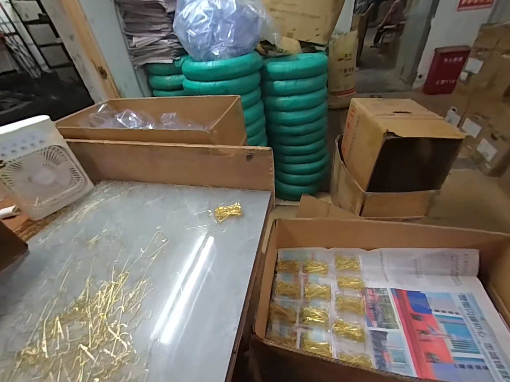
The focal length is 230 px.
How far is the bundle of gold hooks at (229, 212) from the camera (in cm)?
60.9
